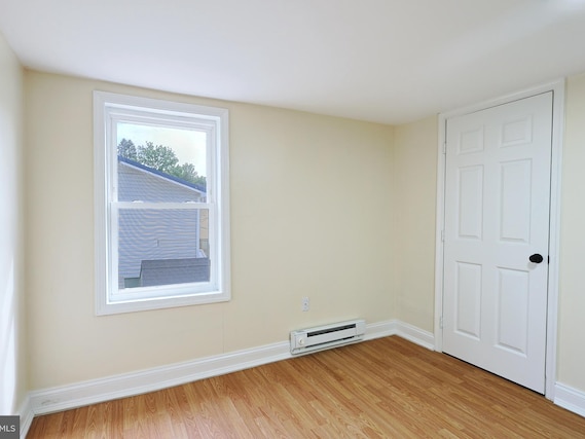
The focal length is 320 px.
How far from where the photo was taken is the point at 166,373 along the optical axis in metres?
2.33

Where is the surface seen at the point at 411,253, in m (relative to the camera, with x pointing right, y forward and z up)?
(1.23, 3.34, -0.35)

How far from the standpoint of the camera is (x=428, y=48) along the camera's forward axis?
1811mm

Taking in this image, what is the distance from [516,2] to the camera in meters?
1.43

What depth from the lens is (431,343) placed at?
312cm

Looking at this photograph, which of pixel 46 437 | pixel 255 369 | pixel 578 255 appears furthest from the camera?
pixel 255 369

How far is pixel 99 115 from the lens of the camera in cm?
212

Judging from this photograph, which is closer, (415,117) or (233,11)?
(233,11)

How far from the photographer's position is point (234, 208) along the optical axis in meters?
2.62

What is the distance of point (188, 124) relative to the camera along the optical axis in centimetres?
251

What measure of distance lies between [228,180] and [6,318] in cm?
163

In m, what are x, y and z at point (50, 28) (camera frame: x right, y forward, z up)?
(-1.21, 1.51, 0.95)

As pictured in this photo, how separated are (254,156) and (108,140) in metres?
1.11

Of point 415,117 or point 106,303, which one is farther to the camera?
point 415,117

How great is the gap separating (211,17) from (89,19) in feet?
1.89

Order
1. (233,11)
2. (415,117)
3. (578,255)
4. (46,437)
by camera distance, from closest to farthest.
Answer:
1. (233,11)
2. (46,437)
3. (578,255)
4. (415,117)

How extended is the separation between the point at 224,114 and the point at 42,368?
220 cm

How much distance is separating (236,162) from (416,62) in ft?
4.82

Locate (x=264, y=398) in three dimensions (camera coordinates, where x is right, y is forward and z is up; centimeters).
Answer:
(-20, 222, -127)

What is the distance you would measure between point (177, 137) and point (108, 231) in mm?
895

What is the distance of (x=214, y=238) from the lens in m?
2.63

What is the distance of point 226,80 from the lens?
217 cm

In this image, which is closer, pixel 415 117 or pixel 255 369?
pixel 255 369
